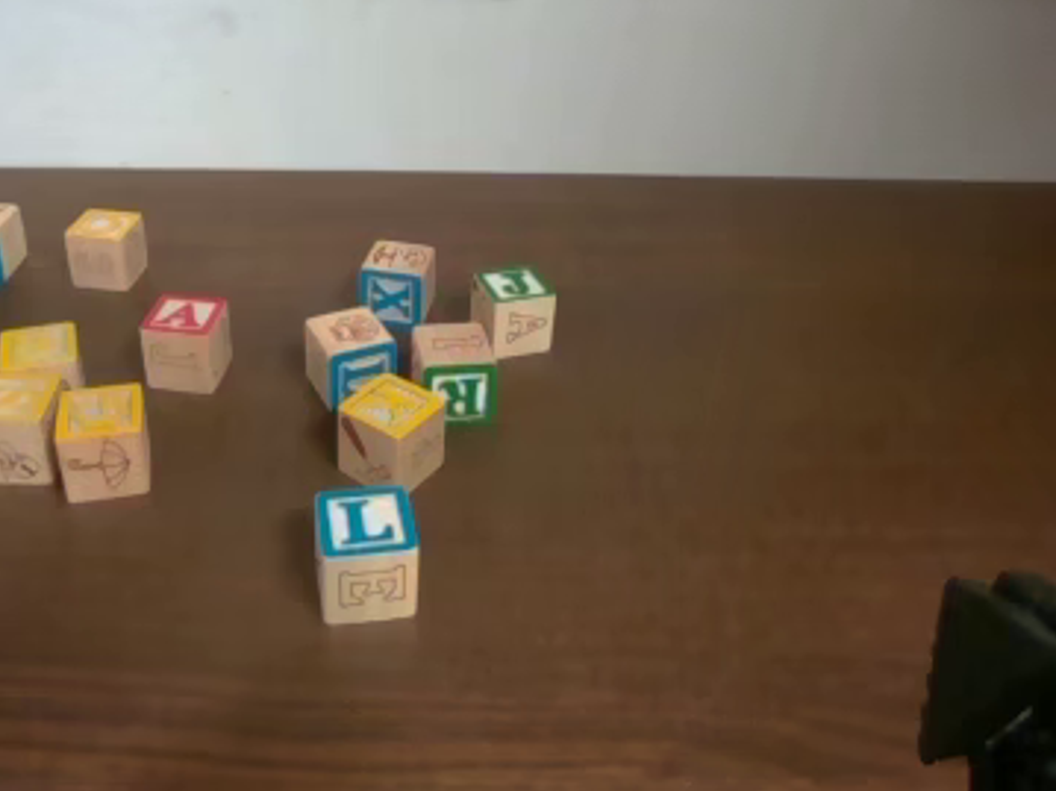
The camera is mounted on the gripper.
The scene depth at the block @ [360, 519] is 12 inches.
